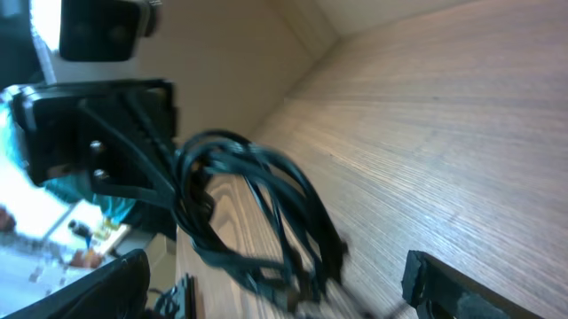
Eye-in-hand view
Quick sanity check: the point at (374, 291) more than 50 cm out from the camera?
No
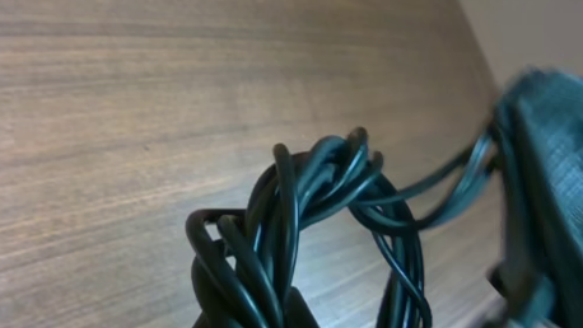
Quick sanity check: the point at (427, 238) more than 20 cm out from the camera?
Yes
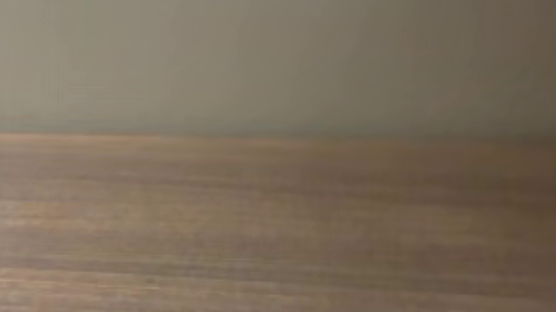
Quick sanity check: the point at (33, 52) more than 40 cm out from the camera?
Yes
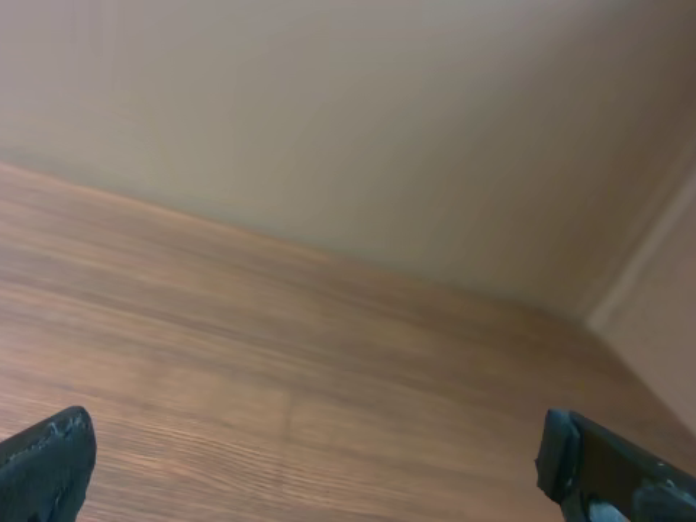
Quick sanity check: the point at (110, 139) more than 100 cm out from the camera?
No
